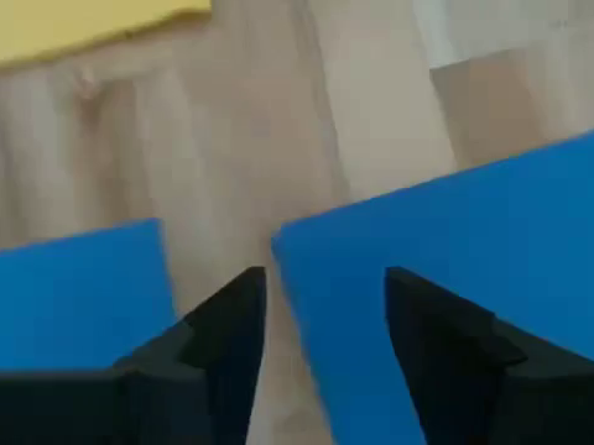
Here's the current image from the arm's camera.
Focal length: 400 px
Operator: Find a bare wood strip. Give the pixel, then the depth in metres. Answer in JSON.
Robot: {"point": [316, 147], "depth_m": 0.133}
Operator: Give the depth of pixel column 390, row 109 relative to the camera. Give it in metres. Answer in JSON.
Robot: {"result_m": 0.135}
